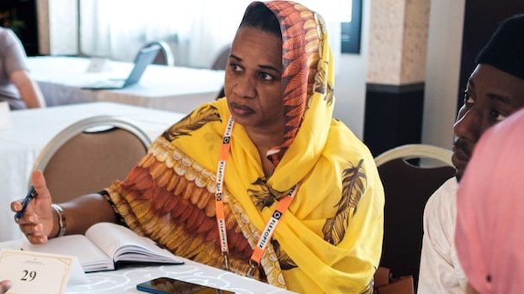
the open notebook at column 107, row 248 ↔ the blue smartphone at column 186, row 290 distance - 0.2 metres
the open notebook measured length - 0.3 metres
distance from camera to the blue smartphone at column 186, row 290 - 2.1 metres
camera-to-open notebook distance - 2.3 metres
